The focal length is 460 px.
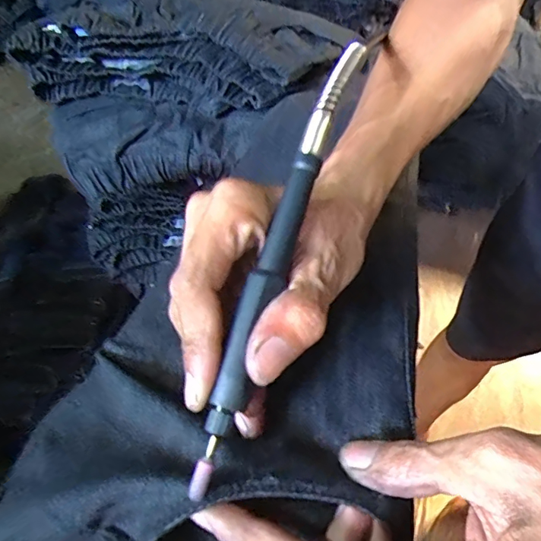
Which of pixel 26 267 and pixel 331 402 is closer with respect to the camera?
pixel 331 402

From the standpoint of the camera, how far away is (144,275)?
0.773 meters

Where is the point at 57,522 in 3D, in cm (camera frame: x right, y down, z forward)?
(-8.6, 10.2, 18.6)

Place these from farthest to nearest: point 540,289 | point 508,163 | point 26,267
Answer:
point 508,163, point 26,267, point 540,289

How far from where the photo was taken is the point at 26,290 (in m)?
1.032

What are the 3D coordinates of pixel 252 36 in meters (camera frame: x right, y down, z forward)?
(-0.020, -0.268, 0.528)

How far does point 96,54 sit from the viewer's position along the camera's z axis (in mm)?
550

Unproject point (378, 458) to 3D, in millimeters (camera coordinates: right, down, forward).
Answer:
(45, 78, 191)

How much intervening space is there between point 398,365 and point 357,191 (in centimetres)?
9.5

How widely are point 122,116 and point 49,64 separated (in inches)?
4.20

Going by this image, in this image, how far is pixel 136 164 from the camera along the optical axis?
553mm

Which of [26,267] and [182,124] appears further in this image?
[26,267]

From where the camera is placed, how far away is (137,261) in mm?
749

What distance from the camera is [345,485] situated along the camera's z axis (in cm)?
18.9

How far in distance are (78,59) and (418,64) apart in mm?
434

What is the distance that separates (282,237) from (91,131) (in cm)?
45.9

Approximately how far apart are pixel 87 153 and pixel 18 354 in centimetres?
57.1

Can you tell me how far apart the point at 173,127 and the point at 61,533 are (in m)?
0.459

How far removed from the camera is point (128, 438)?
0.212 m

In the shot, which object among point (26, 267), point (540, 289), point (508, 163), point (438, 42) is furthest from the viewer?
point (508, 163)

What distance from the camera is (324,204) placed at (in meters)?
0.229

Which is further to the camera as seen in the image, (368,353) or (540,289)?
(540,289)

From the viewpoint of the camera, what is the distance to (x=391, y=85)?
0.299m
